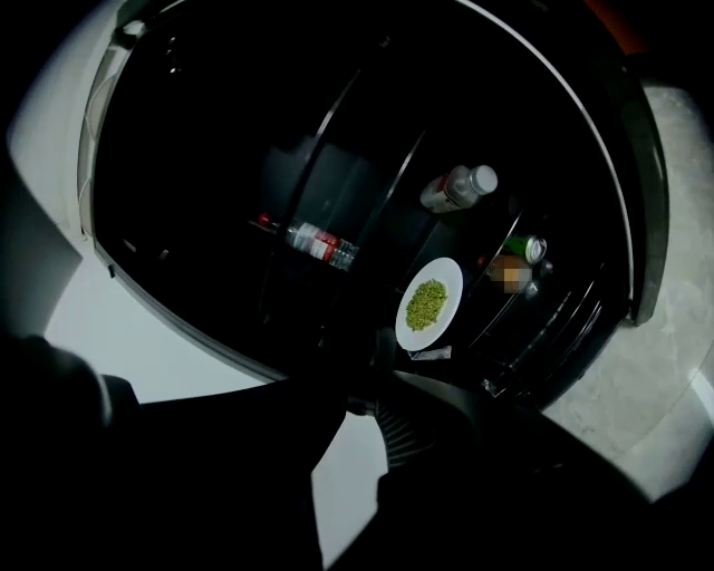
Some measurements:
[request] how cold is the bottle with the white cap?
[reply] Can't tell from a photo.
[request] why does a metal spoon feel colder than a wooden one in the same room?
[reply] Metal conducts heat away from your hand faster than wood does.
[request] Tell me the distance between the camera and the spot at (471, 204). A rough figure will do.
[reply] 22 cm
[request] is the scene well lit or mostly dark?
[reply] It's mostly dark, with deep black areas over much of the image.
[request] Tell me the distance between the camera and the white plate at (443, 279). A rough figure will do.
[reply] 23 cm
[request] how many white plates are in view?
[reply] There is one white plate.
[request] Which is at a greater distance from the camera, the small bottle at (322, 243) or the spot at (424, 303)?
[reply] the small bottle
[request] Say the depth of the spot at (235, 364). A rough figure will do.
[reply] 14 cm
